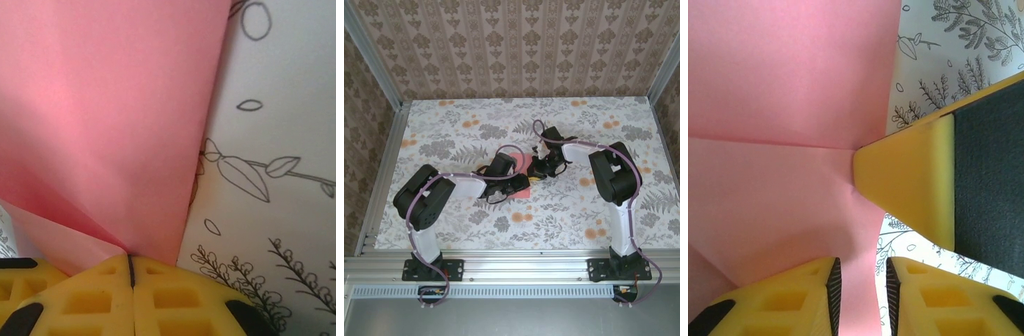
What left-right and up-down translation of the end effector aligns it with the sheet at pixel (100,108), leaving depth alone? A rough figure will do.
left by 1 centimeter and up by 5 centimeters
